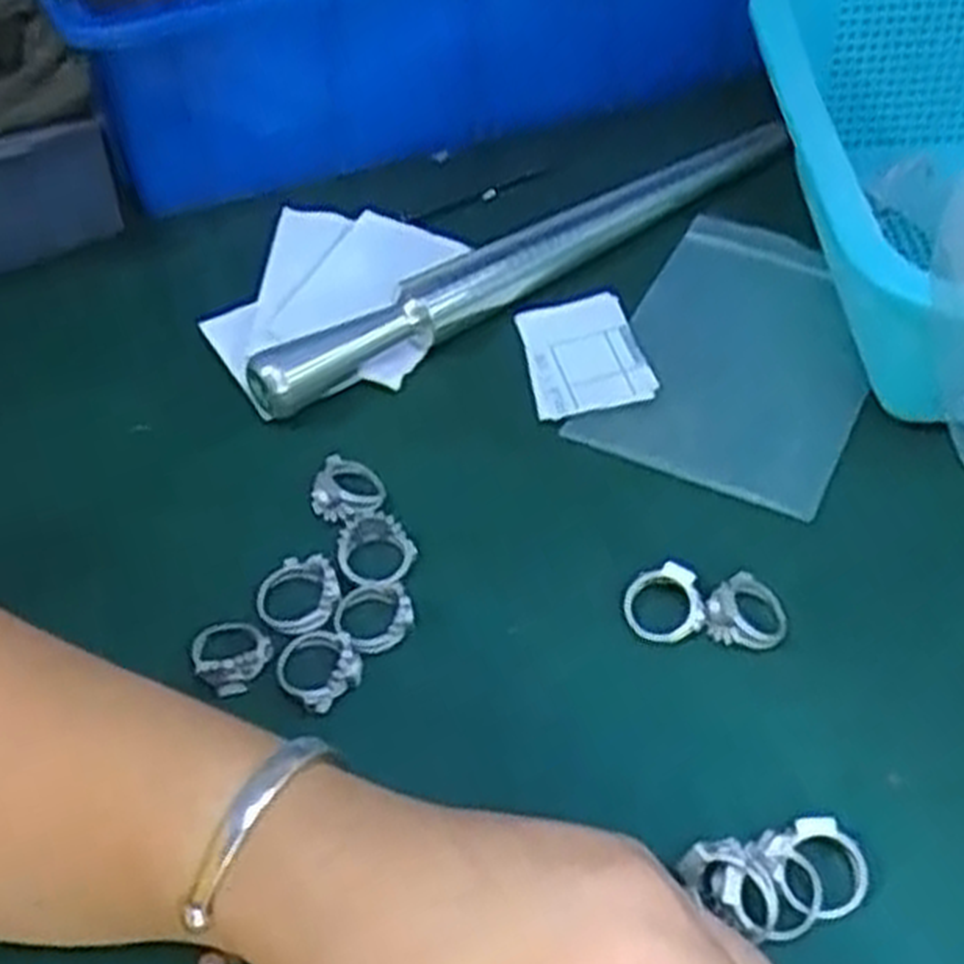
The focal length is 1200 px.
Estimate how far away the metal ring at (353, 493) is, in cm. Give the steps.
Edges: (310, 491), (386, 491)
Real span: about 2.3 cm
Span in pixels = 386 - 310 = 76 px
Distance = focal length * real span / span in pixels = 1200 * 2.3 / 76 = 36.3 cm
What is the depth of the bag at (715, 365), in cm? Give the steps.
Edges: (630, 318), (860, 410)
Real span: about 8.3 cm
Span in pixels = sqrt((860 - 630)^2 + (410 - 318)^2) = 248 px
Distance = focal length * real span / span in pixels = 1200 * 8.3 / 248 = 40.2 cm
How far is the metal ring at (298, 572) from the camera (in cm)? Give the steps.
Edges: (256, 594), (341, 594)
Real span: about 2.4 cm
Span in pixels = 341 - 256 = 85 px
Distance = focal length * real span / span in pixels = 1200 * 2.4 / 85 = 33.9 cm
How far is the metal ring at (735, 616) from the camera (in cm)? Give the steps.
Edges: (705, 613), (786, 613)
Real span: about 2.2 cm
Span in pixels = 786 - 705 = 81 px
Distance = focal length * real span / span in pixels = 1200 * 2.2 / 81 = 32.6 cm
